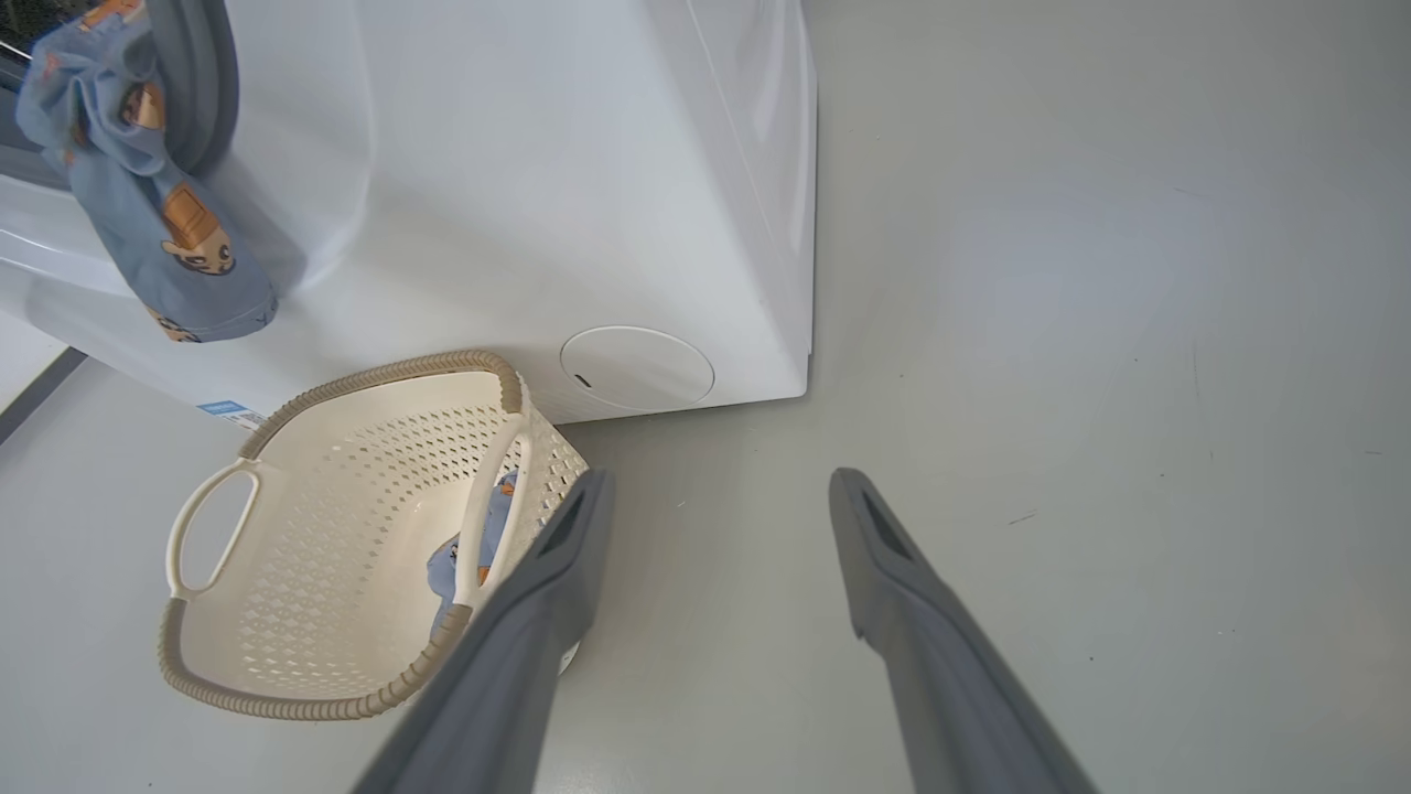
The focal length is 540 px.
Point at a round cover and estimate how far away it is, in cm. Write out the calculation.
Location: (635, 367)
Endpoints: (560, 351), (713, 387)
Apparent size = √((713 − 560)² + (387 − 351)²) = 157 px
Actual size ≈ 10.7 cm
Distance from the camera = focal length × actual size ÷ apparent size = 540 × 10.7 ÷ 157 = 36.8 cm
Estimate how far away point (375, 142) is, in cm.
22.9
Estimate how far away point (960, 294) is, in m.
0.396
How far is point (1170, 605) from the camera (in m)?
0.260
